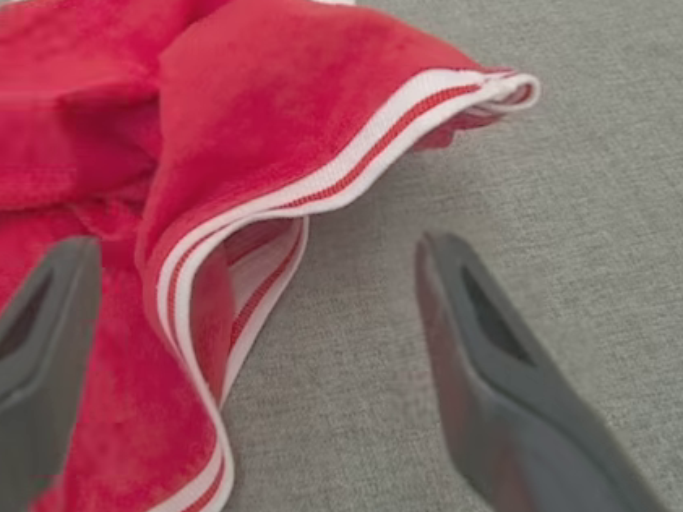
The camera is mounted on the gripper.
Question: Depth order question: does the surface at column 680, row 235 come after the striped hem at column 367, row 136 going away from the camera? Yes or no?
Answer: yes

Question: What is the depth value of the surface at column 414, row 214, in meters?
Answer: The camera is 0.24 m from the surface at column 414, row 214.

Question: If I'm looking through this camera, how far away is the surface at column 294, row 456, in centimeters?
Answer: Roughly 19 cm.

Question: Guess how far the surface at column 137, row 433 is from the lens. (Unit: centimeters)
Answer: I'd say 18 cm.

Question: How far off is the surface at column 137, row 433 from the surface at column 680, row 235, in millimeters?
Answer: My estimate is 160 mm.

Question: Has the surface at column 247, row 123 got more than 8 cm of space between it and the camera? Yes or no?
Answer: yes

